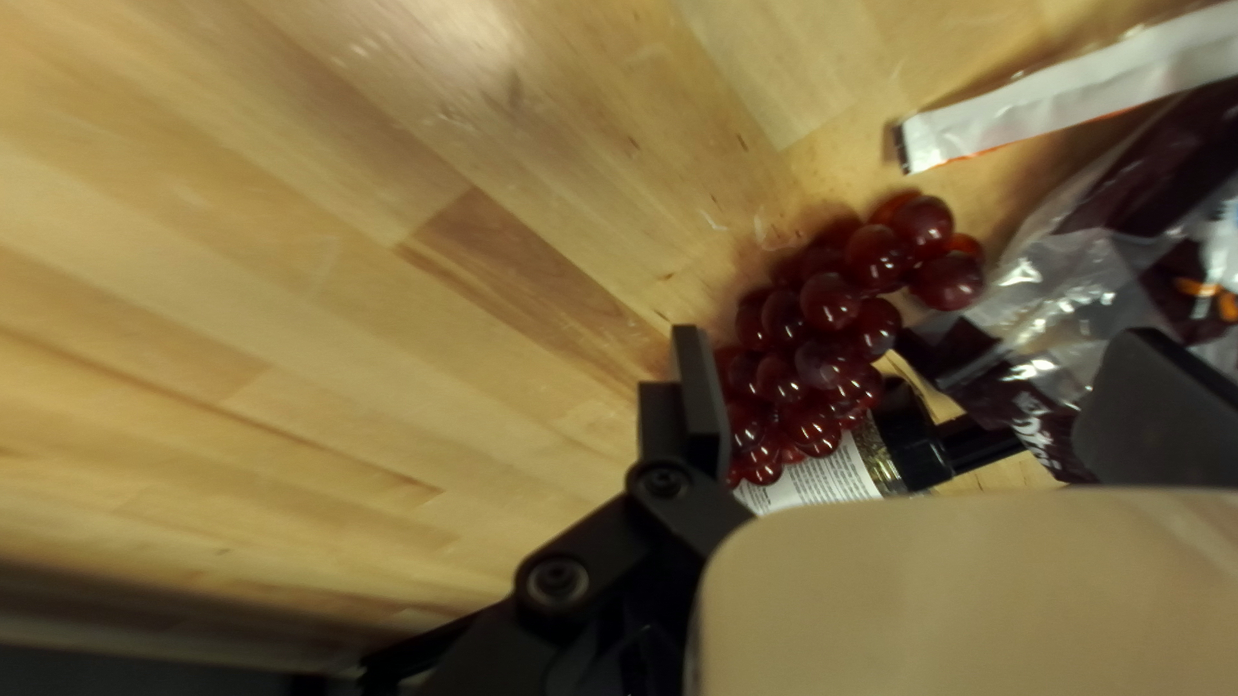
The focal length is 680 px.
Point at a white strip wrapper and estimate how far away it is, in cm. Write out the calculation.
Location: (1070, 97)
Opposite edges: (1062, 63), (1081, 121)
Apparent span = sqrt((1081 - 1062)^2 + (121 - 63)^2) = 61 px
True span: about 1.7 cm
Distance = focal length * true span / apparent span = 680 * 1.7 / 61 = 19.0 cm
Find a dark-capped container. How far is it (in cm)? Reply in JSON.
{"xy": [815, 480], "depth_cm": 28.6}
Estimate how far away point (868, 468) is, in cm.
28.1
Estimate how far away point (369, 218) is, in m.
0.193
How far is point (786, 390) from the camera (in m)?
0.227
